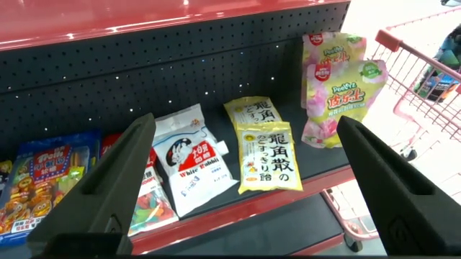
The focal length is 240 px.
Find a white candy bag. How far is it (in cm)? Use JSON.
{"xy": [184, 144], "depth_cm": 51.8}
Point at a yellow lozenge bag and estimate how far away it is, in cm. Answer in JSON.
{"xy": [269, 172], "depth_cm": 49.9}
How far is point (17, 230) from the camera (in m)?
0.414
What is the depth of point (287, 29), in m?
0.574
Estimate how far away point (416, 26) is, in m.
0.598
